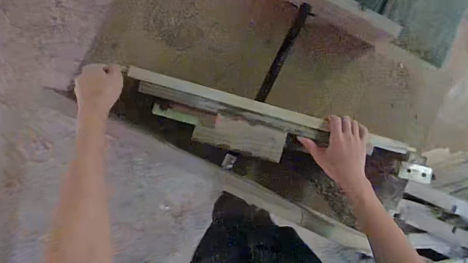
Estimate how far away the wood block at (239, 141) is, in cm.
68.4
